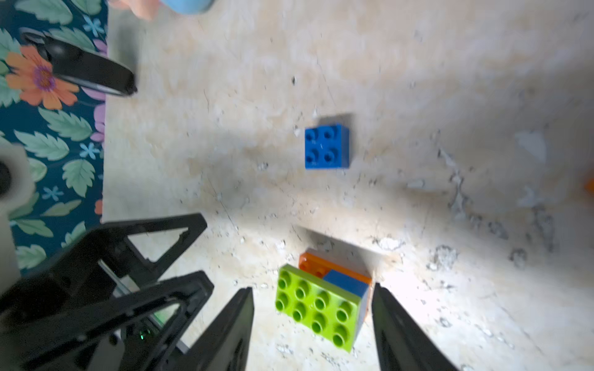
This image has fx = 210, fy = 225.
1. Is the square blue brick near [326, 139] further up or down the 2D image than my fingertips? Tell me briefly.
The square blue brick near [326, 139] is further up in the 2D image.
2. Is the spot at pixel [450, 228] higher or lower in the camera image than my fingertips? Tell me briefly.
The spot at pixel [450, 228] is higher in the camera image.
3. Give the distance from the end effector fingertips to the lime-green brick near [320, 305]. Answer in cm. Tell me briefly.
Estimated at 5.2 cm.
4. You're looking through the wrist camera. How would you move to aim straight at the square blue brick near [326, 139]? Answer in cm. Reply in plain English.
1.5 cm to the right and 4.4 cm up, then it's aligned.
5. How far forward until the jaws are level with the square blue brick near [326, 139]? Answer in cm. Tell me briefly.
It's 8.9 cm.
